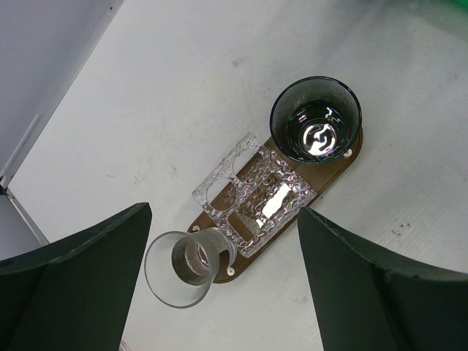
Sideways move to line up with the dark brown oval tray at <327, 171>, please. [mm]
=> right: 123
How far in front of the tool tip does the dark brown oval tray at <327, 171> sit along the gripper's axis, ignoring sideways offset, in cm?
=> 15.9
